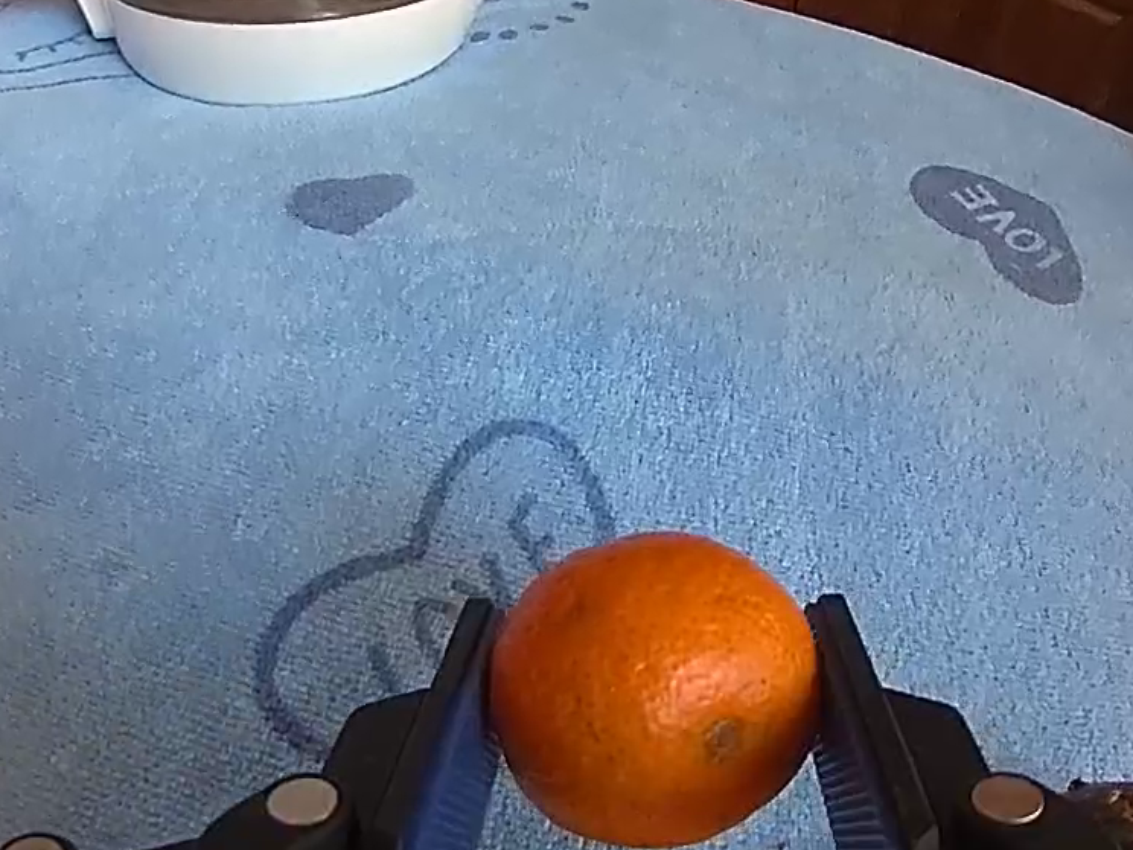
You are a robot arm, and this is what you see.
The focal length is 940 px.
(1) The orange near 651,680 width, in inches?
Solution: 1.4 in
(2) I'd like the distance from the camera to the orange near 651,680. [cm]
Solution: 9.3 cm
